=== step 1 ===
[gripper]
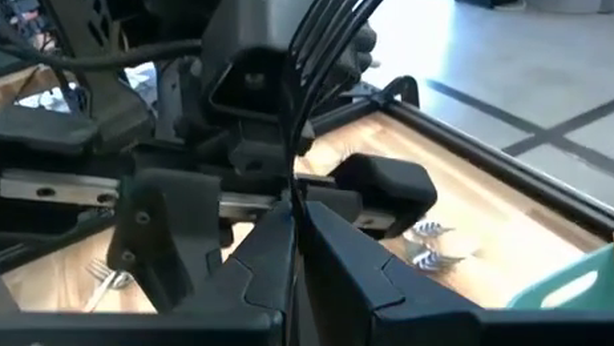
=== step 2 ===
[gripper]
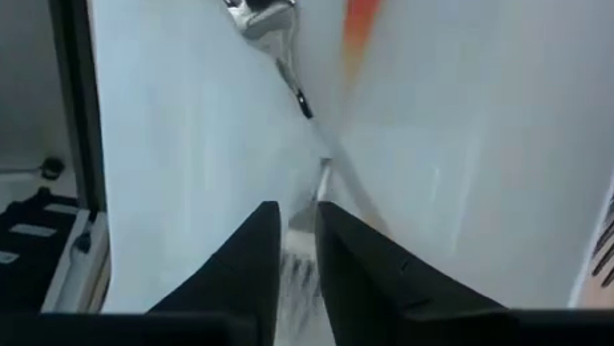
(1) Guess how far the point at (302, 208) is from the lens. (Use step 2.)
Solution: 19.1 centimetres
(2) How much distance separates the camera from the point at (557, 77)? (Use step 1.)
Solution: 235.5 centimetres
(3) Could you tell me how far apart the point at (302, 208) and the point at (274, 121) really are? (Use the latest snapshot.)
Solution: 4.0 centimetres
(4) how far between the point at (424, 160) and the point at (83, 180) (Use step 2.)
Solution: 17.0 centimetres
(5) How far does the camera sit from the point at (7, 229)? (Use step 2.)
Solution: 37.9 centimetres
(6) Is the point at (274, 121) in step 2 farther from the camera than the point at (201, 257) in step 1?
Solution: Yes
